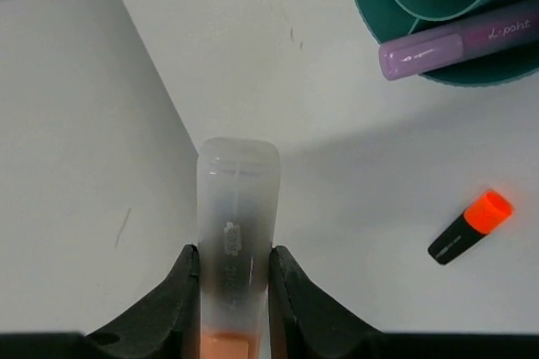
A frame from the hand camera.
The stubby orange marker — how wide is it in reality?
about 2.7 cm

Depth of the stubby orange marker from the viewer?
about 38.3 cm

